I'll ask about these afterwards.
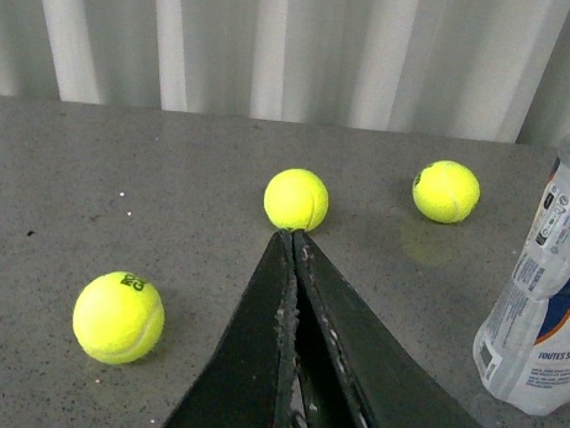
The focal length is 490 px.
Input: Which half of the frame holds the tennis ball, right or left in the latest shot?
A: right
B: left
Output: B: left
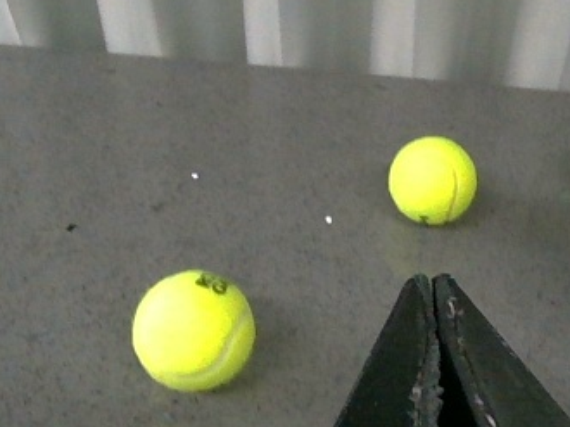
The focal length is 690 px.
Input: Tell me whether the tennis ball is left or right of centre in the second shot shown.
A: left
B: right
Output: A: left
